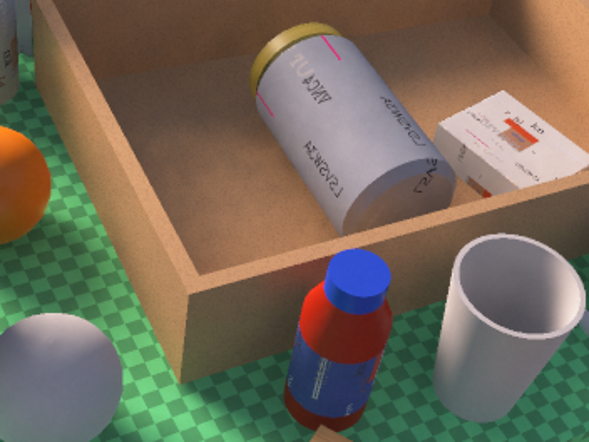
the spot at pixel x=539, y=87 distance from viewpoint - 776 mm
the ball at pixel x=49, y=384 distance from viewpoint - 467 mm
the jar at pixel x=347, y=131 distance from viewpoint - 596 mm
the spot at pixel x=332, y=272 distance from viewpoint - 479 mm
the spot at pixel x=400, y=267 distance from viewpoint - 565 mm
